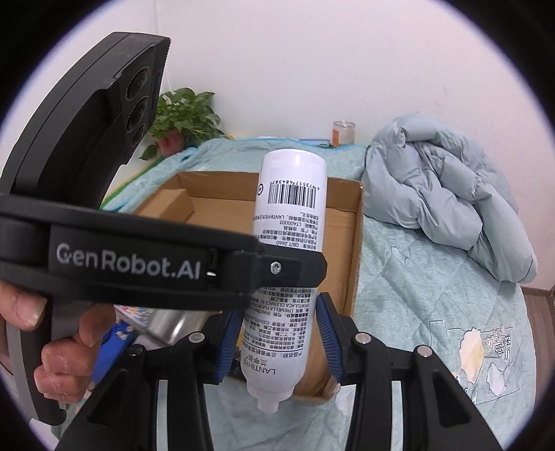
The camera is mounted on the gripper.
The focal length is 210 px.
[INFO] depth reading for the leafy plant at (187,111) (meters): 0.759
[INFO] distance from camera to the pale green quilt at (416,295) (meters): 0.252
[INFO] Distance (the pale green quilt at (416,295), the spot at (230,175)) (meters): 0.437
